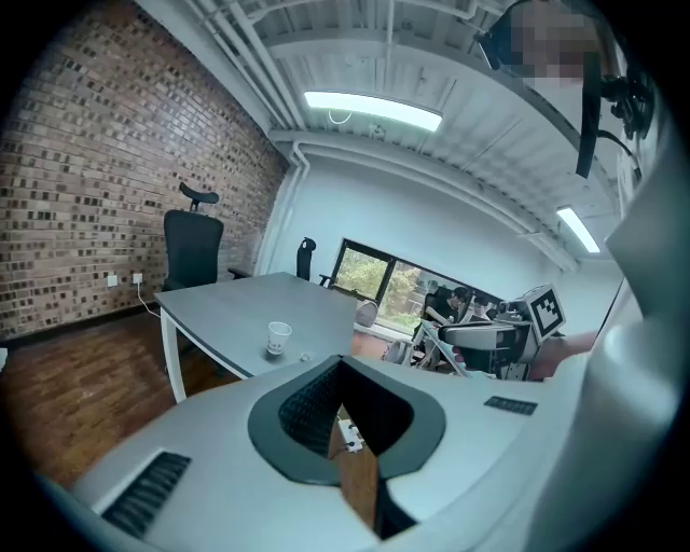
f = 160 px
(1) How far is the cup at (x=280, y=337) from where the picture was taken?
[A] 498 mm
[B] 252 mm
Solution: A
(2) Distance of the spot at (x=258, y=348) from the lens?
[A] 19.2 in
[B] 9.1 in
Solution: A
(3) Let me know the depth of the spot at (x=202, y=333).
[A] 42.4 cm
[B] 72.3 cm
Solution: A
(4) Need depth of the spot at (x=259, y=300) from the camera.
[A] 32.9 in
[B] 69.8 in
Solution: A
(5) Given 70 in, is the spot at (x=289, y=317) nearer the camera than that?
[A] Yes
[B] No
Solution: A
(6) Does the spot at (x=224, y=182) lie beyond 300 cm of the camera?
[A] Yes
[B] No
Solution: B
